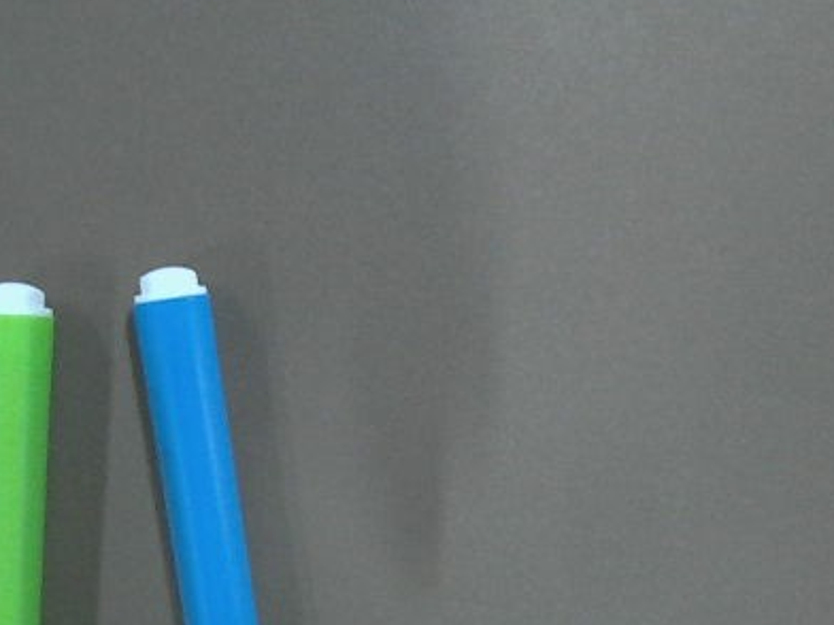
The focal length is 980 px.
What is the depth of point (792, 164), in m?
0.208
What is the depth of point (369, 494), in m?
0.214
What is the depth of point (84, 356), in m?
0.211
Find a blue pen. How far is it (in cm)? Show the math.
Position in the image: (173, 322)
Opposite edges: (179, 585), (249, 574)
Span in the image = sqrt((249 - 179)^2 + (585 - 574)^2) = 71 px
Actual span: about 1.5 cm
Depth = focal length * actual span / span in the image = 980 * 1.5 / 71 = 20.7 cm
